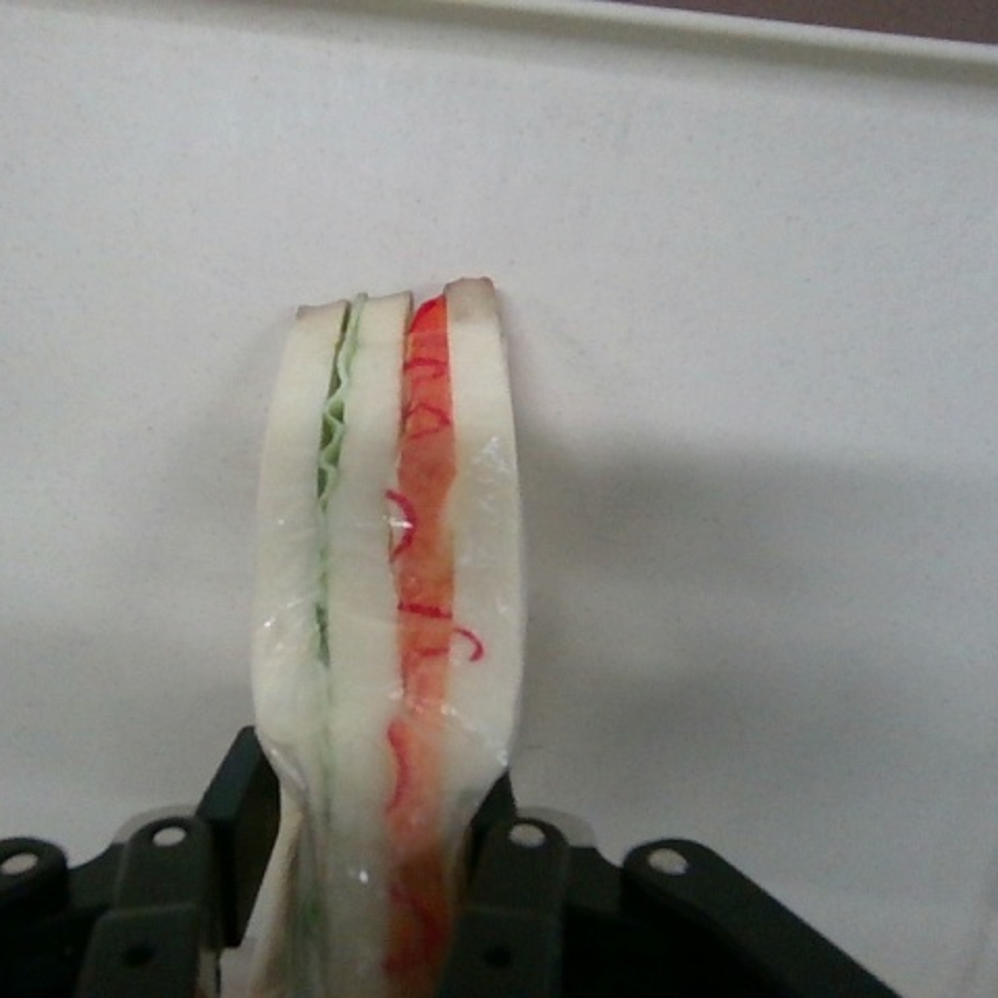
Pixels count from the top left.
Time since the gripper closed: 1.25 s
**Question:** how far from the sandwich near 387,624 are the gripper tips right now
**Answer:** I estimate 4.4 centimetres.

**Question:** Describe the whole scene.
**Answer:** A black gripper holds a plastic-wrapped sandwich on its edge, with its layers of white bread and green and orange-red filling showing. Behind it is a plain, pale surface with a raised rim along the top and soft shadows to the right.

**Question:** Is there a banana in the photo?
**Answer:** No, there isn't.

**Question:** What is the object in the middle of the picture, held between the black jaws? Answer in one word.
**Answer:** Sandwich

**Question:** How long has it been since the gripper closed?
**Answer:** It has been 1.25 seconds since the gripper closed.

